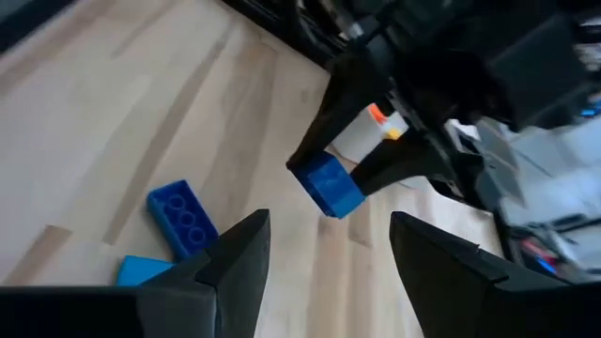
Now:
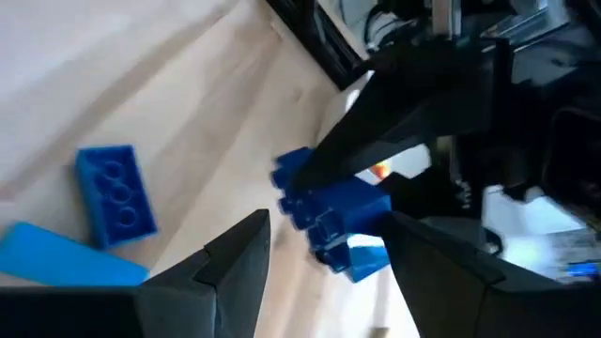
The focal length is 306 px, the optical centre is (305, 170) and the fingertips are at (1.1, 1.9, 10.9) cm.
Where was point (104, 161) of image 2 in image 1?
[169, 197]
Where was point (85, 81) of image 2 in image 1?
[136, 137]
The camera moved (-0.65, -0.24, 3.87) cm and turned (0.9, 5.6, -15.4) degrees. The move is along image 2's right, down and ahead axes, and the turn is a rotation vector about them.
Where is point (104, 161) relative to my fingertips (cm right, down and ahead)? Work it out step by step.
Match in image 1: (169, 197)
Lens distortion: small
Without the rotation = (169, 197) rotated by (-0.9, -5.6, 15.4) degrees = (129, 160)
Parallax in x = 129 - 104 = 25 px
Pixels from centre = 129 - 305 = -176 px
Depth = (focal length * move right - pixels from centre * move ahead) / parallax = (306 * (-0.65) - (-176) * 3.87) / 25 = (-198.9 - (-681.12)) / 25 = 482.22 / 25 = 19.3 cm
Right of the camera = (x - centre x) * depth / focal length = (104 - 305) * 19.3 / 306 = -12.7 cm
Down from the camera = (y - centre y) * depth / focal length = (161 - 170) * 19.3 / 306 = -0.6 cm
From the fingertips = (right, down, depth) - fingertips = (-12.7, -0.6, 19.3) - (1.1, 1.9, 10.9) = (-13.8, -2.5, 8.4) cm
Would closing now pinch that exact spot? no
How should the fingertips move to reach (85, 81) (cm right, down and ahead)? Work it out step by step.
Match in image 1: (136, 137)
Lens distortion: small
Without the rotation = (136, 137) rotated by (-0.9, -5.6, 15.4) degrees = (111, 90)
Parallax in x = 111 - 85 = 26 px
Pixels from centre = 111 - 305 = -194 px
Depth = (focal length * move right - pixels from centre * move ahead) / parallax = (306 * (-0.65) - (-194) * 3.87) / 26 = (-198.9 - (-750.78)) / 26 = 551.88 / 26 = 21.2 cm
Right of the camera: about -15.4 cm
Down from the camera: about -6.3 cm
From the fingertips = (right, down, depth) - fingertips = (-15.4, -6.3, 21.2) - (1.1, 1.9, 10.9) = (-16.5, -8.2, 10.3) cm
Would closing now pinch that exact spot? no
